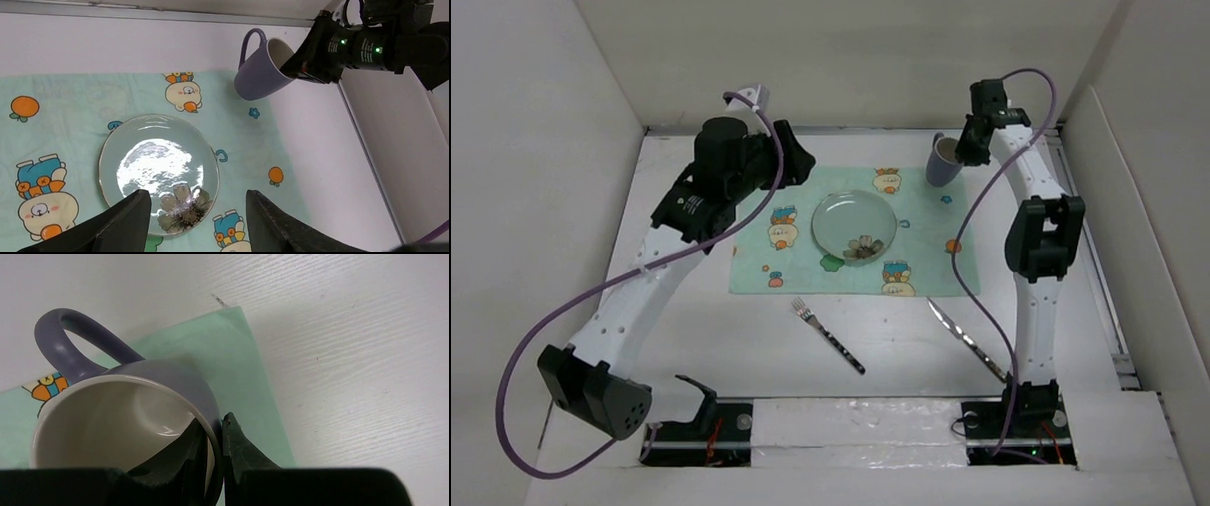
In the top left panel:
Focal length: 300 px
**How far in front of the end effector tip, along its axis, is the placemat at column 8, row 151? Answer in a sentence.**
Along the tool axis, the placemat at column 8, row 151 sits beyond the tool tip by 18.5 centimetres.

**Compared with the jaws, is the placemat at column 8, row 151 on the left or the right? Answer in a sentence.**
The side of the gripper that the placemat at column 8, row 151 is on is the left.

